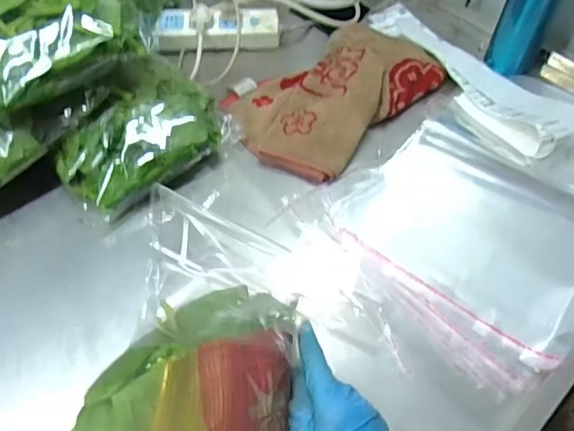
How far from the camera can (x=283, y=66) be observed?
79.4cm

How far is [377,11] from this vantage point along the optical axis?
0.792m

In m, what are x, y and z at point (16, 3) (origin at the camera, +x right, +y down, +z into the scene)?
(-0.278, -0.217, 0.521)

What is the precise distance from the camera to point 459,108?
663mm

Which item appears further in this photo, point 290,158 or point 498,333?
point 290,158

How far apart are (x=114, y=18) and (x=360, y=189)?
32.5 cm

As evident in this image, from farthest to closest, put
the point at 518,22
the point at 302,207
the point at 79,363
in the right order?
the point at 518,22 → the point at 302,207 → the point at 79,363

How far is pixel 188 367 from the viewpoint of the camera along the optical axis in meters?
0.331

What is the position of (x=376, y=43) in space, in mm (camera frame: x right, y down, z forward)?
(123, -236, 698)

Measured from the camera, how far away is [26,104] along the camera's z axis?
0.516m

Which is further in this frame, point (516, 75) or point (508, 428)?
point (516, 75)

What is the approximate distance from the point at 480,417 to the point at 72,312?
1.297 feet

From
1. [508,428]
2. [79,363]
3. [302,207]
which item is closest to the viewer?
[508,428]

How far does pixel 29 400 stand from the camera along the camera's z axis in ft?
1.504

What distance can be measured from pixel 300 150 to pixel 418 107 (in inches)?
7.28

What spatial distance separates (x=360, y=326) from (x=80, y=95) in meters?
0.386

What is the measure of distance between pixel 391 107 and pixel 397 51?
3.57 inches

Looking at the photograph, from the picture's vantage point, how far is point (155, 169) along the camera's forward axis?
571mm

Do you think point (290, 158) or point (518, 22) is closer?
point (290, 158)

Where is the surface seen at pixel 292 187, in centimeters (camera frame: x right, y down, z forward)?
(0.7, -3.3, 60.2)

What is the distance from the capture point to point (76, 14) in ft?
1.724

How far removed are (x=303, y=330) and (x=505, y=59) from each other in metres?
0.506

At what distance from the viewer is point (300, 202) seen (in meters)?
0.585
